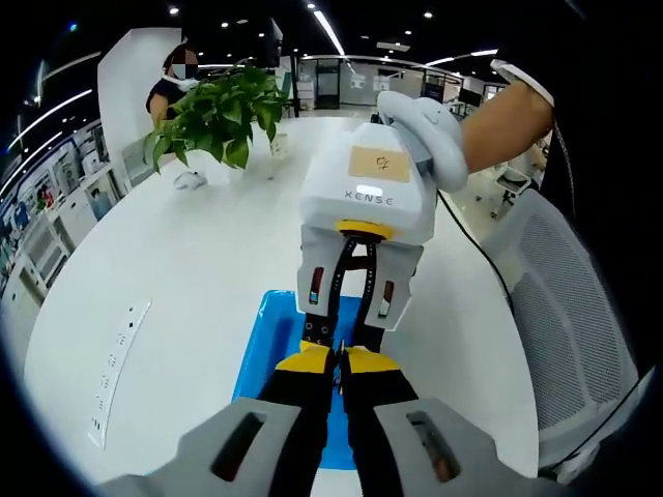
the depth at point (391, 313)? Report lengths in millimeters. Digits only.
145

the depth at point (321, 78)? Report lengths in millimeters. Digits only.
4509

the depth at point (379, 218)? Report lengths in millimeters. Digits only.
88

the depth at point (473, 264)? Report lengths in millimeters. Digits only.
331

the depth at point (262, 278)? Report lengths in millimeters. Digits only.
306

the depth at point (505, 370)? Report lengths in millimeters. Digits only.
188

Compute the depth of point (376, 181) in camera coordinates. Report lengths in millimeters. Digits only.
84

